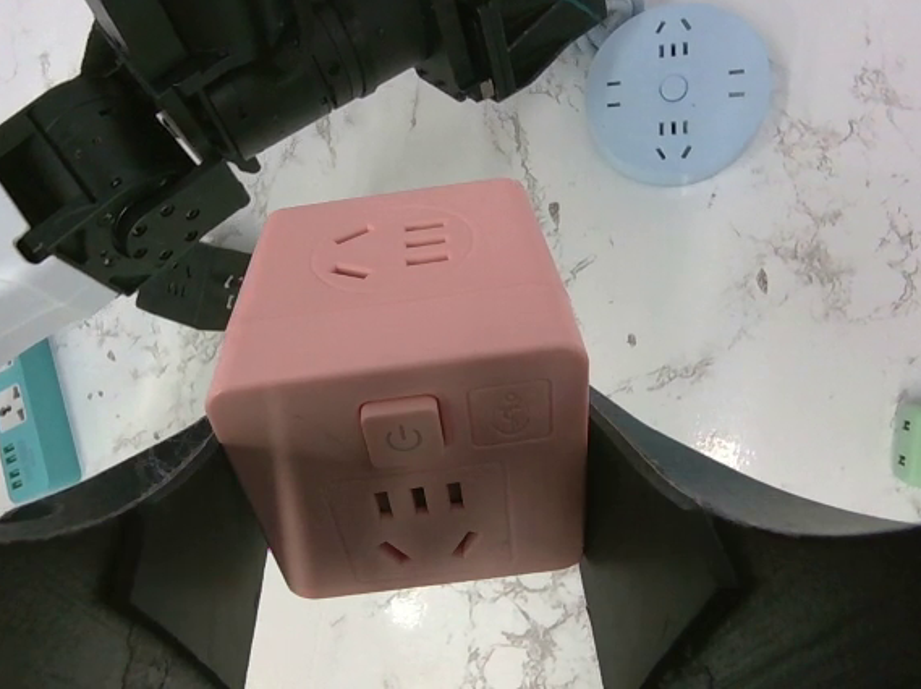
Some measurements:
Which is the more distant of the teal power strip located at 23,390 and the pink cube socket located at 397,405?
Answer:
The teal power strip
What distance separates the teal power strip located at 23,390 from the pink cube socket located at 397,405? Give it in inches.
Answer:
21.5 inches
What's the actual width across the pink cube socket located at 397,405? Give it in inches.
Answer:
2.3 inches
